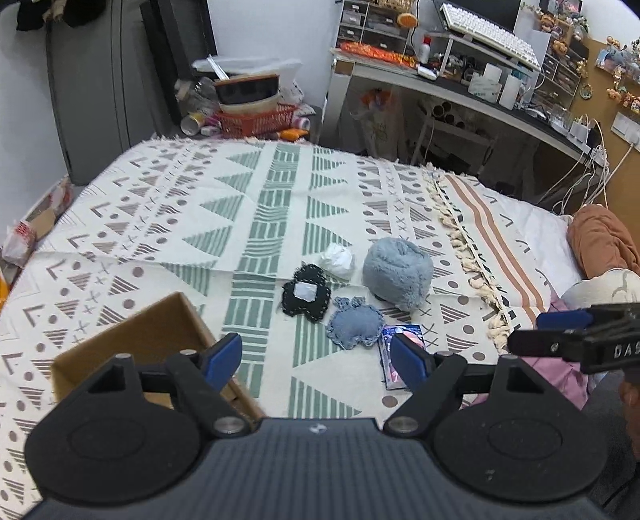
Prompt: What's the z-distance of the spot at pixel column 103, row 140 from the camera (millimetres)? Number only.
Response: 1070

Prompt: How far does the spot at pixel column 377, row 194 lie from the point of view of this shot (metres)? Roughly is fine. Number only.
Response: 0.52

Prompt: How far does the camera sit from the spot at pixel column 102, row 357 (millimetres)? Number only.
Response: 206

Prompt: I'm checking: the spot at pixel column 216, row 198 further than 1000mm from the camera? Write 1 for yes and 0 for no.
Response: 0

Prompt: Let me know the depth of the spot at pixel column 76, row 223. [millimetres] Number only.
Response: 407

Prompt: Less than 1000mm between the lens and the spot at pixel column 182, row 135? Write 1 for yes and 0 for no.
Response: 1

